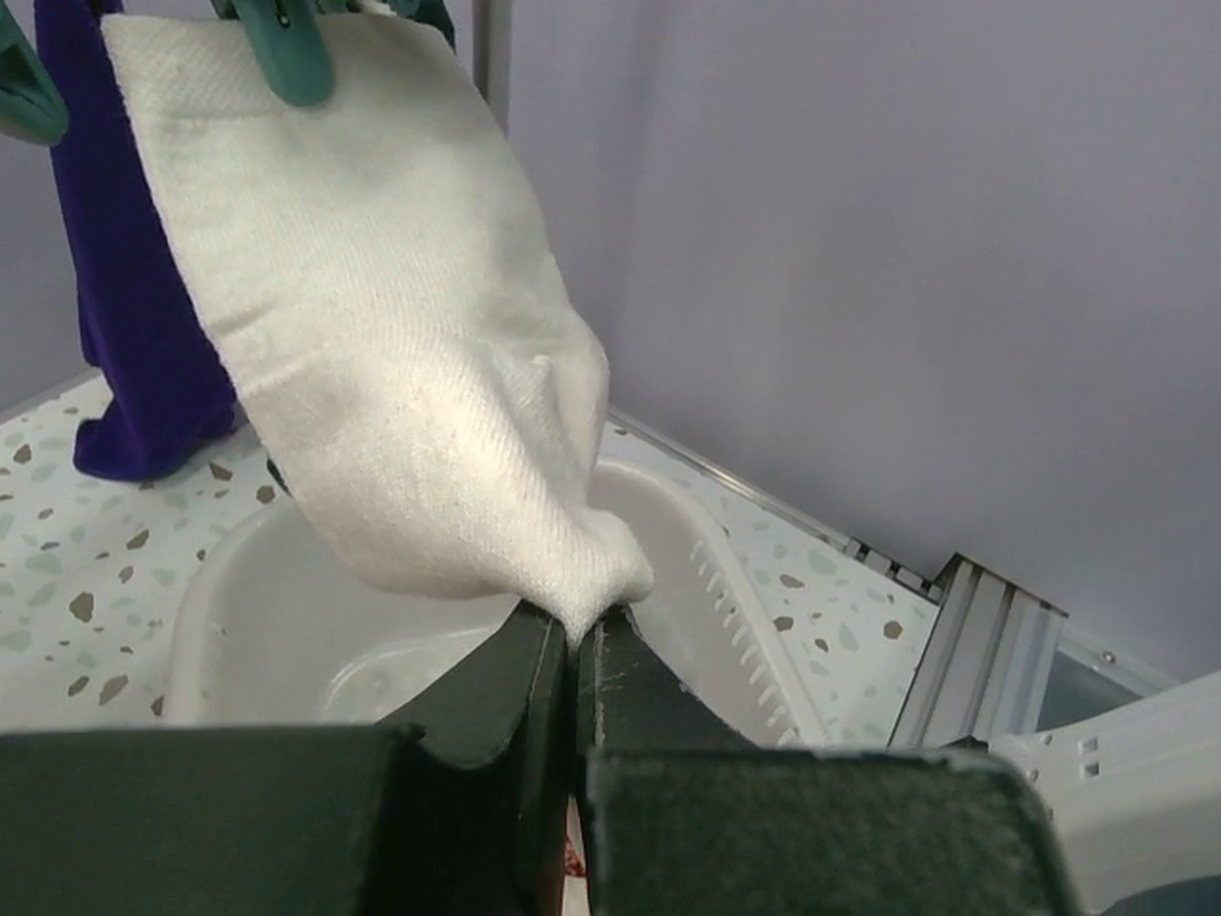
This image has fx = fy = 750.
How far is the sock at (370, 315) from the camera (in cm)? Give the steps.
Real span ~ 7.1 cm
Edges: (232, 377), (544, 238)
Span in pixels = sqrt((544 - 232)**2 + (377 - 238)**2) = 342 px
Distance from the camera = focal length * real span / span in pixels = 750 * 7.1 / 342 = 15.6 cm
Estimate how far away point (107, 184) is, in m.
0.453
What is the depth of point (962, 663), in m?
0.580
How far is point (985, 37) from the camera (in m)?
0.425
